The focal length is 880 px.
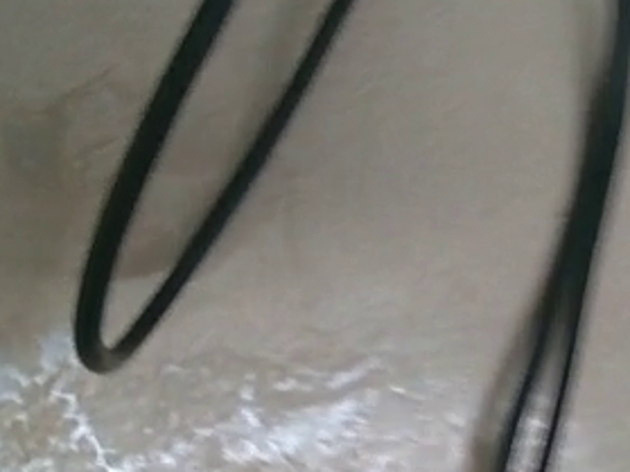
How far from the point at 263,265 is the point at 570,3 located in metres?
0.067

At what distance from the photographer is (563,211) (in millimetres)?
153

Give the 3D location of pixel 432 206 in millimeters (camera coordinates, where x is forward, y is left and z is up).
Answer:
(145, -20, 5)

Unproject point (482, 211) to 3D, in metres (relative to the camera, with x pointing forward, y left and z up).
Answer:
(0.148, -0.028, 0.004)

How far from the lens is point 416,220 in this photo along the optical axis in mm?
144

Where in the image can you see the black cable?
(531,448)

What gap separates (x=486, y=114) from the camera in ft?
0.474

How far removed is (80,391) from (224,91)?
49 mm

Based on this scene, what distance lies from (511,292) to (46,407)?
7.8 cm

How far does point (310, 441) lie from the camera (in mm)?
146

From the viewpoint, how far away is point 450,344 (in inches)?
5.94

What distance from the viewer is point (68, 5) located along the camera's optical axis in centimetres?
12.2

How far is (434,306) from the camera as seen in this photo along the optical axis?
0.487ft

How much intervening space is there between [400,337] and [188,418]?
1.46 inches

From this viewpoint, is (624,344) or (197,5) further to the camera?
(624,344)

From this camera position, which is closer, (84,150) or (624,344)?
(84,150)

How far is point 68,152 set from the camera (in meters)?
0.126
